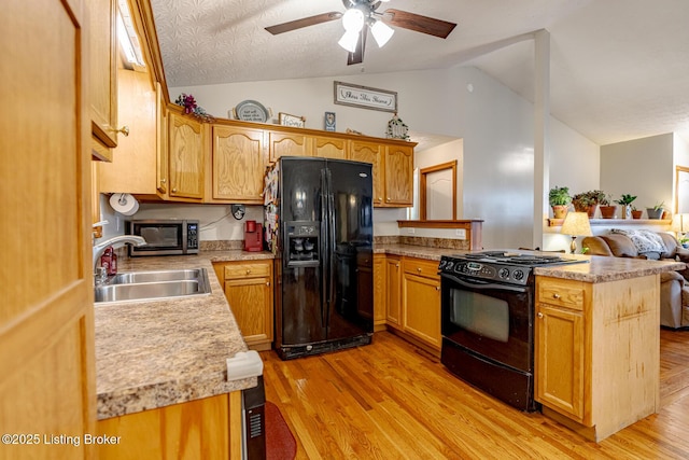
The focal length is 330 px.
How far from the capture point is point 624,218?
5.05 m

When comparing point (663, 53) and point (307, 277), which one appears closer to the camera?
point (307, 277)

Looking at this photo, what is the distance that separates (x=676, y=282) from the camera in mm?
3416

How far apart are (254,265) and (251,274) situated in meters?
0.08

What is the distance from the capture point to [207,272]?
6.64 feet

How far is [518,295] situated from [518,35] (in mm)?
3207

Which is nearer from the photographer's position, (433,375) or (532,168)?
(433,375)

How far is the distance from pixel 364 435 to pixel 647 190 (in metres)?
6.75

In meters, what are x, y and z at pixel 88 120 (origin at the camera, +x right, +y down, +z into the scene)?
(-0.42, -0.18, 0.55)

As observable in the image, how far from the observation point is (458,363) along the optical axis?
2.44 m

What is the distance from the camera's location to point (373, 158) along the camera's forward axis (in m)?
3.69

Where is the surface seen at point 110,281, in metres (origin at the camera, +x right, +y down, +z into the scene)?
(-1.34, 0.29, 1.90)

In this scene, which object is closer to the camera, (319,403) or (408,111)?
(319,403)

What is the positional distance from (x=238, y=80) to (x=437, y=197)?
336 cm

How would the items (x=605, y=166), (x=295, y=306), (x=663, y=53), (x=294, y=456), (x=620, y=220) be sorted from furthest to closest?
(x=605, y=166) > (x=620, y=220) > (x=663, y=53) > (x=295, y=306) > (x=294, y=456)

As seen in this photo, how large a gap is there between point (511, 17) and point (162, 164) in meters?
3.38

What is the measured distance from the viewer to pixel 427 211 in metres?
5.54

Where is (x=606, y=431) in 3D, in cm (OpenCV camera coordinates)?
(142, 109, 180)

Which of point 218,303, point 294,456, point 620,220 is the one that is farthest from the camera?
point 620,220

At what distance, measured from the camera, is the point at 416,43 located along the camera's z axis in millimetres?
3242

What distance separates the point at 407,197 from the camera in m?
3.93

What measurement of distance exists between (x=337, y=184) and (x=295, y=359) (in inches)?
60.8

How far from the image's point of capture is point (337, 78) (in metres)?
3.70
